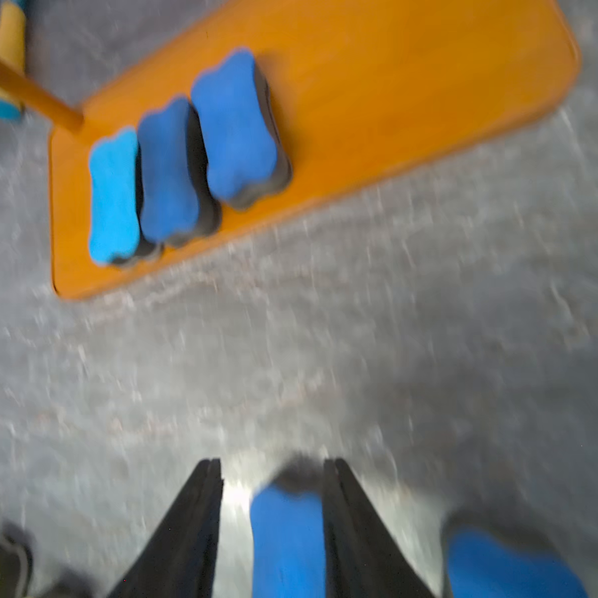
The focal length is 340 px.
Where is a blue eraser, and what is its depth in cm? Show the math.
Position in the image: (250, 169)
Edges: (218, 66), (256, 199)
Apparent span = √((256 - 218)² + (199 - 66)²) = 138 px
Physical span ≈ 6.4 cm
Distance = focal length × physical span / apparent span = 340 × 6.4 / 138 = 15.8 cm
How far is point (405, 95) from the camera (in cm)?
15.6
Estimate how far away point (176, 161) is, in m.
0.17
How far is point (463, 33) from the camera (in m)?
0.15
